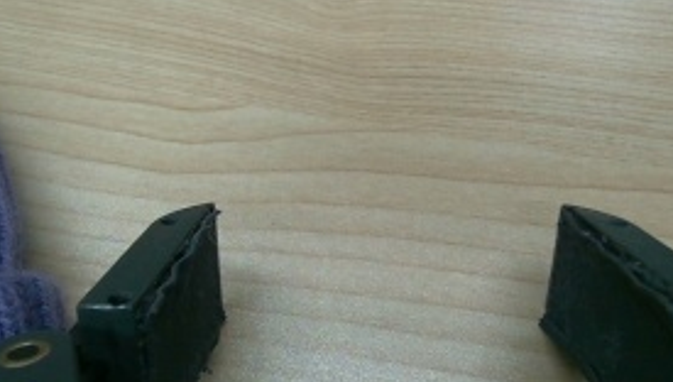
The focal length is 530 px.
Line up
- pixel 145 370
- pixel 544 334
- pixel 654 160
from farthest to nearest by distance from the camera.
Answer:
pixel 654 160, pixel 544 334, pixel 145 370

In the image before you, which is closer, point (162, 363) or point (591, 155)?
point (162, 363)

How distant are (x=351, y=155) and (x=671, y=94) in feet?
0.271

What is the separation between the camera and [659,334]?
0.064 meters

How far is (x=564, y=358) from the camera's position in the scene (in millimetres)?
99

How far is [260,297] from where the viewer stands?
106mm

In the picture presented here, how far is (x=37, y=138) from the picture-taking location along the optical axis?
0.129 m

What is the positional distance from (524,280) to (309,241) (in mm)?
45

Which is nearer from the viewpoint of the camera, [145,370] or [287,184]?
[145,370]

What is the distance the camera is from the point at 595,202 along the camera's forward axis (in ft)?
0.384

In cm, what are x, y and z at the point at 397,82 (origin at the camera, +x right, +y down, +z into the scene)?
(1.6, -2.8, 13.6)

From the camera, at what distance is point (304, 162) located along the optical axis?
12.4 cm

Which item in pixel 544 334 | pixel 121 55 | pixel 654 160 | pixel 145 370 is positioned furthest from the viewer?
pixel 121 55

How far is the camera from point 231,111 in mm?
132

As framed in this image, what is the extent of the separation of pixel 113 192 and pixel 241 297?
0.132 ft

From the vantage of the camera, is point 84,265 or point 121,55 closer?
point 84,265

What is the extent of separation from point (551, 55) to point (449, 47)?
0.027 m

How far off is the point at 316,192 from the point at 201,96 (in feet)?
0.135

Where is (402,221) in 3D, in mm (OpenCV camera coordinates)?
(14, 7, 115)

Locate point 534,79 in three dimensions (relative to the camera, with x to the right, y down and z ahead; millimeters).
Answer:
(50, -28, 136)

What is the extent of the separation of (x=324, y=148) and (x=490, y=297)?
0.165 ft

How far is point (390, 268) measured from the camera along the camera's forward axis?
10.9 centimetres

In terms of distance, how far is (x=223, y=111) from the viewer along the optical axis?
13.2cm
